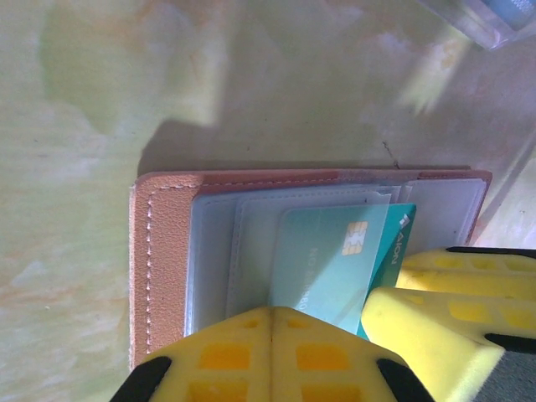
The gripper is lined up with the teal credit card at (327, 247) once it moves 1.6 centimeters to the right and 1.3 centimeters up.
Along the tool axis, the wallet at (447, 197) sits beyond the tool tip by 5.3 centimeters.
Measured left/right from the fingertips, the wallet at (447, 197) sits 7.3 centimeters to the right.
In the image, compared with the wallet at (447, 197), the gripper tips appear lower.
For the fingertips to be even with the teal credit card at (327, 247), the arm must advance 1.0 centimeters.
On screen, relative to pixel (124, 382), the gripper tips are higher.
